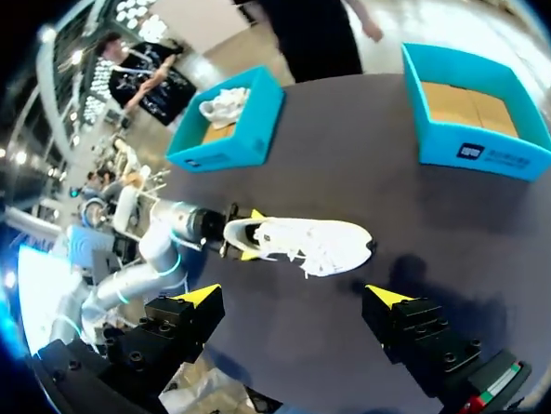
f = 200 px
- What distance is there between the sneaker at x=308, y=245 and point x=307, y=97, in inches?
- 18.7 inches
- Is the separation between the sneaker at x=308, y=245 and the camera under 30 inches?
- Yes
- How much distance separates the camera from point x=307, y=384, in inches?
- 12.2 inches
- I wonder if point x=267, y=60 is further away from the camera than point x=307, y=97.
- Yes
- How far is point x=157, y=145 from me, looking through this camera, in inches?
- 126.2 inches
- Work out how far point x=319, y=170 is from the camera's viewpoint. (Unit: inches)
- 17.9 inches
